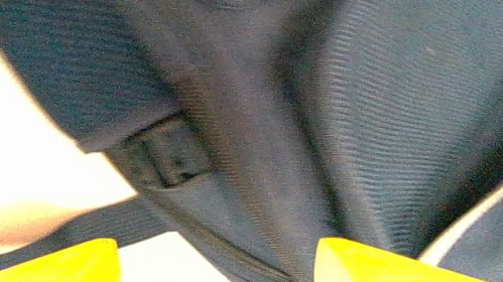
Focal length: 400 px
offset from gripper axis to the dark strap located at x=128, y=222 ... left by 0.045 m; down by 0.068 m
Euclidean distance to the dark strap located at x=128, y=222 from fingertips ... 0.122 m
